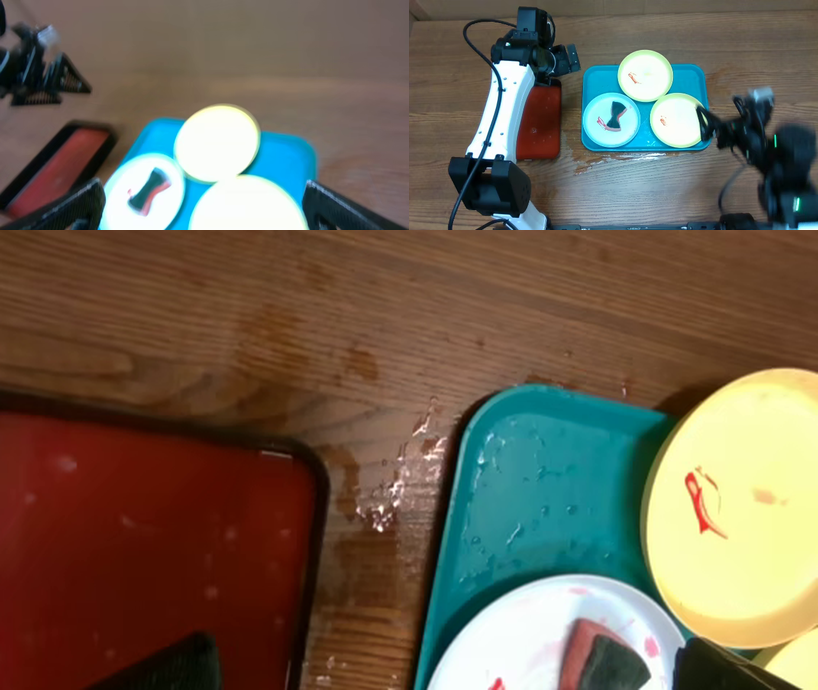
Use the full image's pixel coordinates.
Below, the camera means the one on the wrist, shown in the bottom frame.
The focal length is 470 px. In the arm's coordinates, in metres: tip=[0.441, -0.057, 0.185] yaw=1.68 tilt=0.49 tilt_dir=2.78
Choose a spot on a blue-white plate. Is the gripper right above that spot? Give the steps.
Blue-white plate: at (520, 650)
Going straight down, the gripper lands at: (371, 541)
Offset right in the picture ~ 0.094 m
Offset up in the picture ~ -0.071 m
Picture right, in the arm's axes = (cos(yaw), sin(yaw)) = (cos(1.68), sin(1.68)) = (-0.109, 0.994)
Picture up, in the arm's axes = (-sin(yaw), cos(yaw)) = (-0.994, -0.109)
Move = offset right * picture right + offset up * picture up = 0.094 * (-0.109, 0.994) + (-0.071) * (-0.994, -0.109) = (0.060, 0.101) m
Target = tip + move = (0.441, -0.057) + (0.060, 0.101) = (0.501, 0.044) m
Distance to move = sqrt(0.060**2 + 0.101**2) = 0.117 m
Lined up (within 0.02 m)? 0.117 >= 0.02, so no
